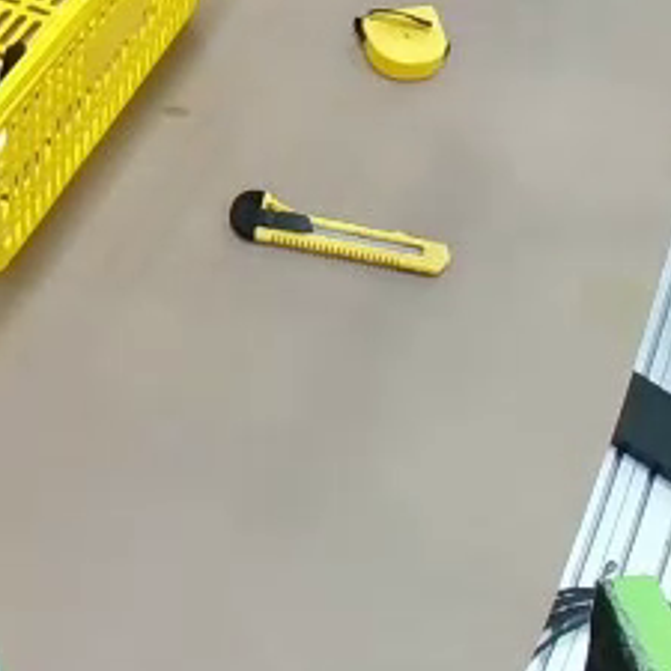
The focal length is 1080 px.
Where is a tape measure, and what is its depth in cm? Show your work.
Pixel: (404, 46)
Opposite edges: (363, 47), (447, 40)
Size in pixels = sqrt((447 - 363)^2 + (47 - 40)^2) = 84 px
True size ≈ 6.3 cm
Depth = focal length * true size / size in pixels = 1080 * 6.3 / 84 = 81.0 cm
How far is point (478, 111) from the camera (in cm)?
76.7
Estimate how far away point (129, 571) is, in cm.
58.7
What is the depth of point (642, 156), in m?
0.753
